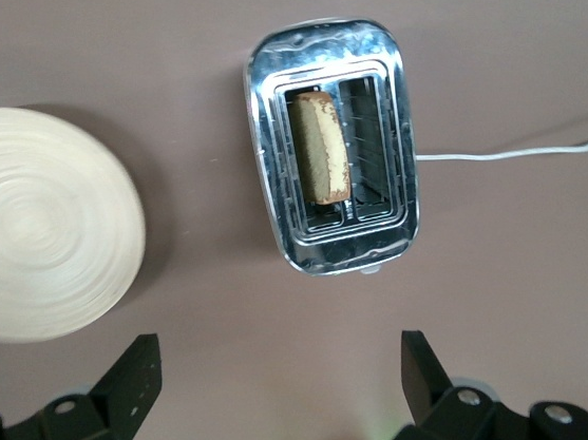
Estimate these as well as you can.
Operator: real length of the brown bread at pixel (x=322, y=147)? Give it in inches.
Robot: 4.2
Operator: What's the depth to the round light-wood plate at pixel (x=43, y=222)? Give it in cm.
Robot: 53.7
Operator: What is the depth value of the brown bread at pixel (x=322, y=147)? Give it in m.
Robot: 0.377
